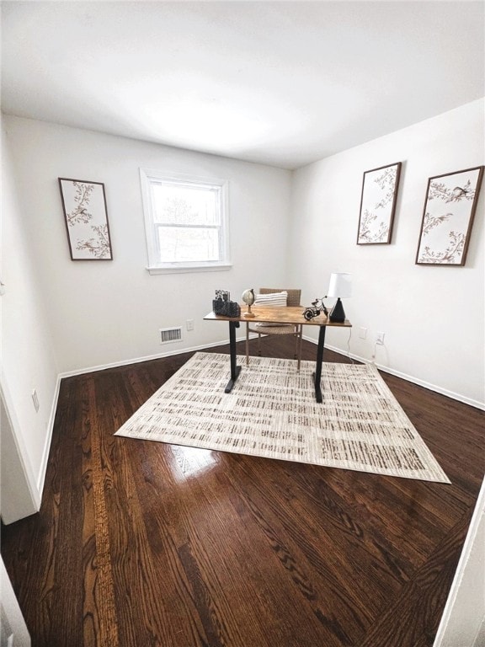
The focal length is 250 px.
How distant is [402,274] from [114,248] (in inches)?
120

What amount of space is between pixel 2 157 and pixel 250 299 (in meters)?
2.17

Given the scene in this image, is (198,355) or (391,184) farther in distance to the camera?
(198,355)

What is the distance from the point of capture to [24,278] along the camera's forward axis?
1.96m

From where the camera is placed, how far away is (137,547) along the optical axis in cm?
117

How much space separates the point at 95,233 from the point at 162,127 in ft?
3.95

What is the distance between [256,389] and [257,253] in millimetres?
2108

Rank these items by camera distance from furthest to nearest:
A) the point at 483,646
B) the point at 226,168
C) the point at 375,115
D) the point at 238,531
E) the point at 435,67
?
the point at 226,168
the point at 375,115
the point at 435,67
the point at 238,531
the point at 483,646

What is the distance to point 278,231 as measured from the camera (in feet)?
12.7

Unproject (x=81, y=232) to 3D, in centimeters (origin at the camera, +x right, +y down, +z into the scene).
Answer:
(-161, -91, 254)

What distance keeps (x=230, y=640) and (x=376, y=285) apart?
2.94 metres

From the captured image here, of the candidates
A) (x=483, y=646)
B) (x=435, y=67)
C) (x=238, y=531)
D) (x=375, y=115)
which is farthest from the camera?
(x=375, y=115)

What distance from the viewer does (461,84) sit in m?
1.77

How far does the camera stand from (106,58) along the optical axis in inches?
59.1

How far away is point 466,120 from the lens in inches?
79.7

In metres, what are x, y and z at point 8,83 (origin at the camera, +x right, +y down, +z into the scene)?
(-1.59, -1.63, 1.73)

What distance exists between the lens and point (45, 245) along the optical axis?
8.00 ft

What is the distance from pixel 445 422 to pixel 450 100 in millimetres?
2508

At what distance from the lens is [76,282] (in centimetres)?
263

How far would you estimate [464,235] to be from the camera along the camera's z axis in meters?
2.11

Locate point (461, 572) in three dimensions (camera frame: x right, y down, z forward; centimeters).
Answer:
(53, 60, 61)

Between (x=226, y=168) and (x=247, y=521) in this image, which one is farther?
(x=226, y=168)

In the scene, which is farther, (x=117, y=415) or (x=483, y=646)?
(x=117, y=415)
